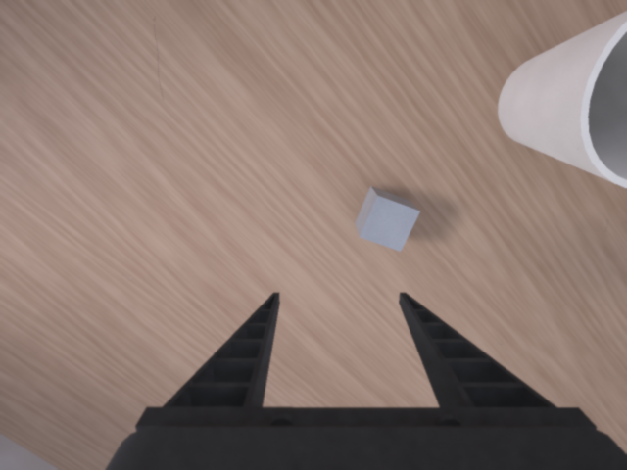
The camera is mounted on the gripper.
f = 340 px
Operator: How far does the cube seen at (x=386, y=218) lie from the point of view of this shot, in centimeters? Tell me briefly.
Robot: Roughly 22.1 centimeters from the viewpoint.
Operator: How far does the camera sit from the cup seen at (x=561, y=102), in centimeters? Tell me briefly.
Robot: About 15.3 centimeters from the camera.
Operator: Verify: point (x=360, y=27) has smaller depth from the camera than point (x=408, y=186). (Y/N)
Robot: Y
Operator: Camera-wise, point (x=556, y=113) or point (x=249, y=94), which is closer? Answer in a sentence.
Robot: Point (x=556, y=113) is in front.
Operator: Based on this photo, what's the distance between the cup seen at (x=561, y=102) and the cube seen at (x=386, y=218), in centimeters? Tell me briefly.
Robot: 10.6 centimeters or so.
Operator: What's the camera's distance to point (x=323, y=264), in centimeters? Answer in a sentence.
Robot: The depth is 26.6 centimeters.
